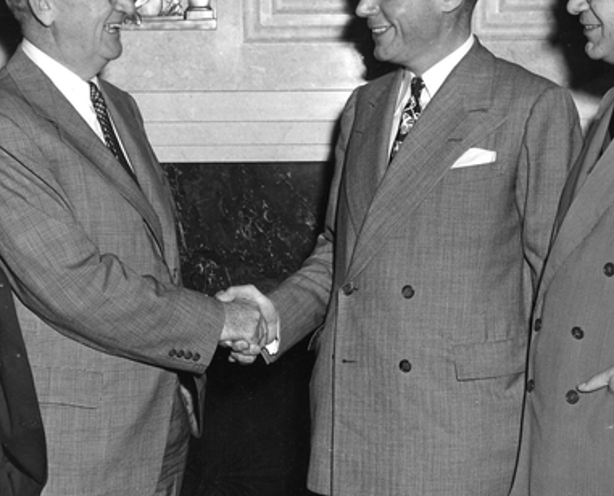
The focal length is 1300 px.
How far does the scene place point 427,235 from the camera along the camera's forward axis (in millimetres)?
2595

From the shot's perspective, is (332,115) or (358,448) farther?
(332,115)

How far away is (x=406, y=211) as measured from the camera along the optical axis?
2603mm

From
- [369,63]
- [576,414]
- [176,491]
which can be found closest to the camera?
[576,414]

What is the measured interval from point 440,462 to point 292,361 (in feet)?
3.36

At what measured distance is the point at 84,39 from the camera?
2.66m

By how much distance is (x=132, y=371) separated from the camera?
262cm

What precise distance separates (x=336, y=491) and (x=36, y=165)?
893 mm

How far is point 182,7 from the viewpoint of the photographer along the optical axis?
332 centimetres

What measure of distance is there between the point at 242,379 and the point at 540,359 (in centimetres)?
123

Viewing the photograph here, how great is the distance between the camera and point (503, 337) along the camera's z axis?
2.58 meters

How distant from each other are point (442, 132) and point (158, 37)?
1.02 m

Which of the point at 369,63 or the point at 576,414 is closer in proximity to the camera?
the point at 576,414

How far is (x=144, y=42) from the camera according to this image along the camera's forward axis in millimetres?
3343

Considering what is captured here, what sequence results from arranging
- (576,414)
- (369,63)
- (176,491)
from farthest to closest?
(369,63) → (176,491) → (576,414)

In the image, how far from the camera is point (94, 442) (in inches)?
101

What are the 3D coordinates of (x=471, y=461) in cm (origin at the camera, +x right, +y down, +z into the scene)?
(32, 42, 254)

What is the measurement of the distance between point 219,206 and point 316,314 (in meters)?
0.62

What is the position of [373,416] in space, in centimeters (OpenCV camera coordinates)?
(13, 34, 262)

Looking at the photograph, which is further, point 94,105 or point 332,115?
point 332,115

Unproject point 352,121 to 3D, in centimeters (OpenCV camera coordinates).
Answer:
(10, -28, 288)

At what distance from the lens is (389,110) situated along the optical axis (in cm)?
276

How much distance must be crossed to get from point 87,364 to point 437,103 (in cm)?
87
